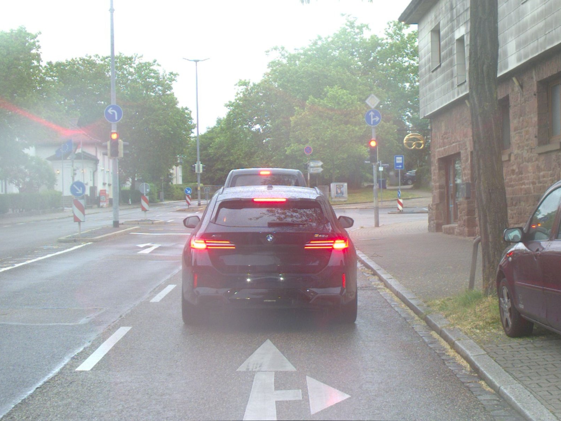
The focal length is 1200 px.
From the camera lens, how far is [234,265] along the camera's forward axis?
40.2ft

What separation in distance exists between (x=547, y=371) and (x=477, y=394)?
0.76 meters

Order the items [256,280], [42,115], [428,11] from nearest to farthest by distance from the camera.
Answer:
[256,280]
[428,11]
[42,115]

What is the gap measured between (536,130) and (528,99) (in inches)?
36.6

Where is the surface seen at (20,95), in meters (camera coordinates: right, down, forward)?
(-13.86, -6.08, 64.22)

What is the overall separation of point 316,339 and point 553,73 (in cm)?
1129

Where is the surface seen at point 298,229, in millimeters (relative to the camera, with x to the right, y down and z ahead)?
(185, 191, 12231)

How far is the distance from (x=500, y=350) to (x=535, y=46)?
12674 mm

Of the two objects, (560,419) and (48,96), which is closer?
(560,419)

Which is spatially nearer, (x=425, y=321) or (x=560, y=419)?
(x=560, y=419)

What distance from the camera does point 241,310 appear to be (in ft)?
40.1

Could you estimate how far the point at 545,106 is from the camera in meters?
22.5

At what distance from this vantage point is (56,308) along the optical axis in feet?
48.3

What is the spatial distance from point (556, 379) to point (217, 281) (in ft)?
14.9

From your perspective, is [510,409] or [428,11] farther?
[428,11]

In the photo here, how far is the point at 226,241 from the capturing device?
12220mm

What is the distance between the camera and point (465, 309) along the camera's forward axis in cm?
1312

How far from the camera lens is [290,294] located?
39.8 ft

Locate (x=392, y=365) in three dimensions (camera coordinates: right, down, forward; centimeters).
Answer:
(94, 129, 1004)

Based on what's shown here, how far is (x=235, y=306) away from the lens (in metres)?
12.2

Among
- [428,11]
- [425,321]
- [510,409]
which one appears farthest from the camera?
[428,11]

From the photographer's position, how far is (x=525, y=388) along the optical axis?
8641 mm

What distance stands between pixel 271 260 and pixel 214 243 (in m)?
0.61
